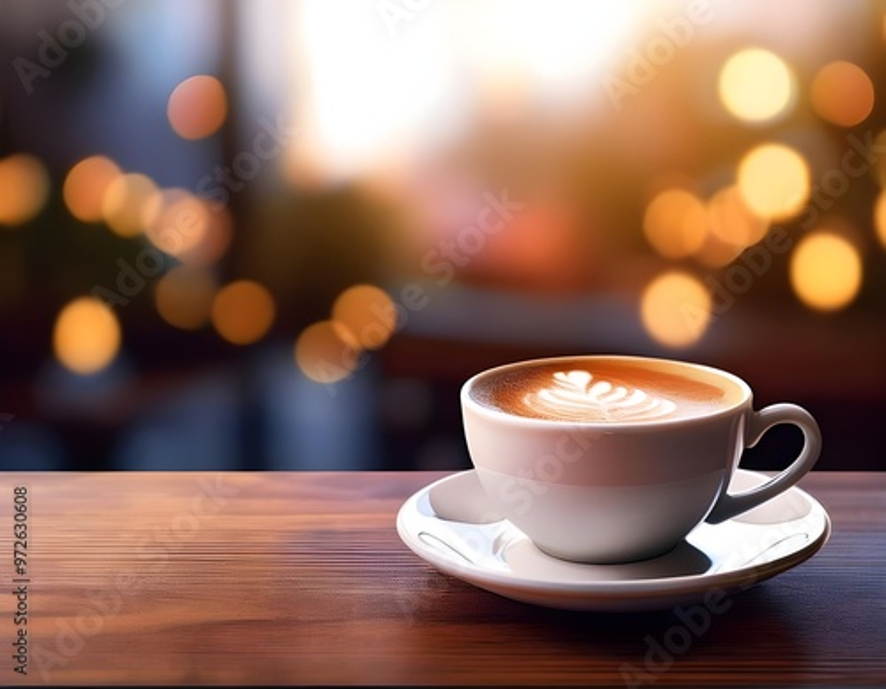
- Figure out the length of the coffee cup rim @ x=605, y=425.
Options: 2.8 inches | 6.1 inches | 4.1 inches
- 4.1 inches
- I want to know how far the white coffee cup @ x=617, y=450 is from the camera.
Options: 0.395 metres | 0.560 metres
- 0.560 metres
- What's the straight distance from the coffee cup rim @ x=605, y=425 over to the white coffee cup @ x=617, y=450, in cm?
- 0.9 centimetres
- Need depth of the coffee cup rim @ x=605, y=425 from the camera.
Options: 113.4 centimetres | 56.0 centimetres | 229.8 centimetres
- 56.0 centimetres
